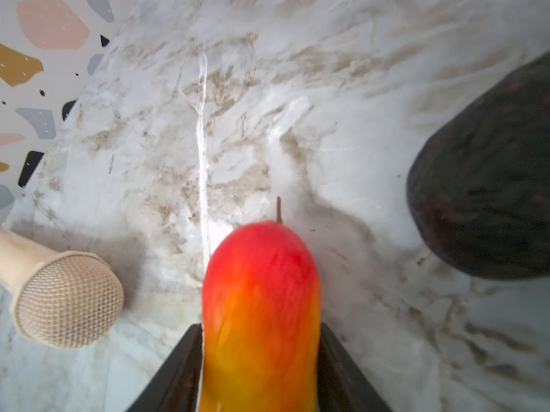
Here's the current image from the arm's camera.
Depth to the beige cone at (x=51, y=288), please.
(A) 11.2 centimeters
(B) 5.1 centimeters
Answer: (A)
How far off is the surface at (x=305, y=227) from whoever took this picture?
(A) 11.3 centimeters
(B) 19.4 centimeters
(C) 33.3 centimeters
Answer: (A)
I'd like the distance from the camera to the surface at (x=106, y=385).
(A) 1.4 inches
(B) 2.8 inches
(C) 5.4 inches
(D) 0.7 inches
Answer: (C)
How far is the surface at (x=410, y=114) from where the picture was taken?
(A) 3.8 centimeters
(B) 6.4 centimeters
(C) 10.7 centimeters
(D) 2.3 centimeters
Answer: (C)
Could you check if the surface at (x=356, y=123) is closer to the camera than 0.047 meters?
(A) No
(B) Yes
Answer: (A)
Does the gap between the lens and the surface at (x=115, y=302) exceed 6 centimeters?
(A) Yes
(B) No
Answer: (A)
